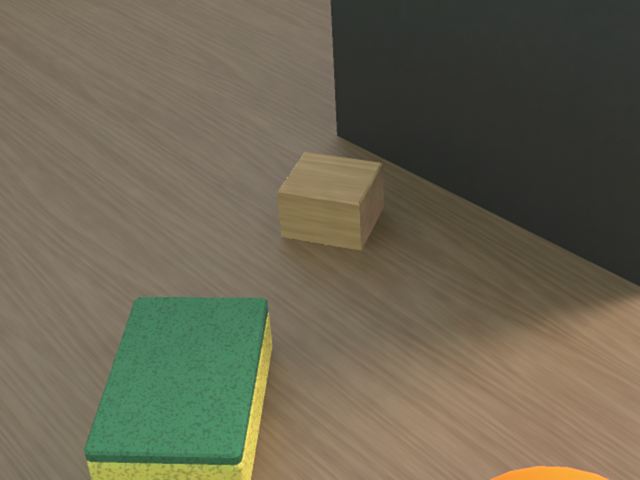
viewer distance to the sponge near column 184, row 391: 0.40 metres
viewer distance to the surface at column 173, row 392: 0.40 metres
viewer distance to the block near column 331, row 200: 0.50 metres
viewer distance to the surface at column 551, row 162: 0.49 metres
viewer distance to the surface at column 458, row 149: 0.53 metres
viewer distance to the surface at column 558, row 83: 0.46 metres
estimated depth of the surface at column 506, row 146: 0.51 metres
